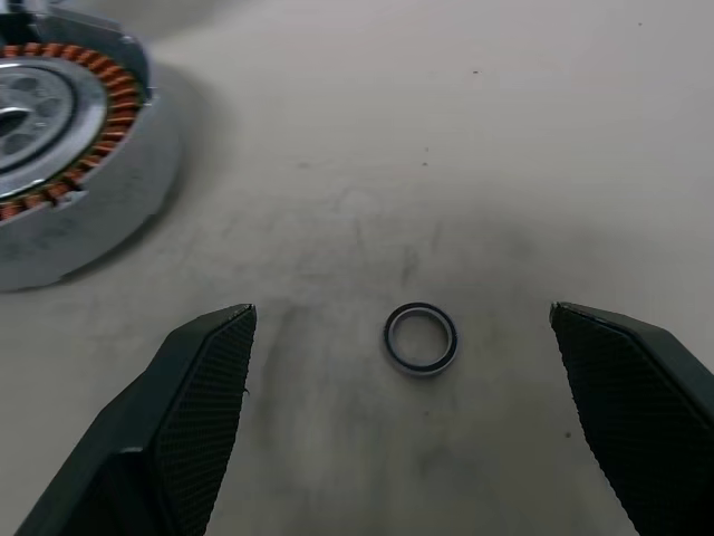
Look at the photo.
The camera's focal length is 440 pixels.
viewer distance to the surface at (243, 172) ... 0.139 m
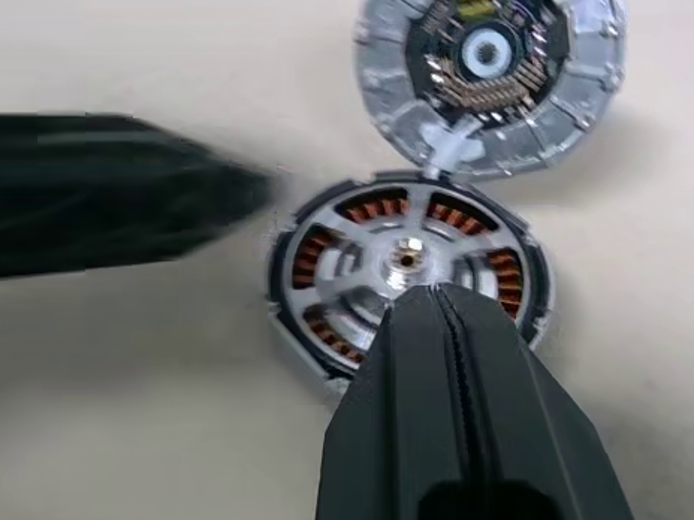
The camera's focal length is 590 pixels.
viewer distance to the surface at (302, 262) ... 0.183 m
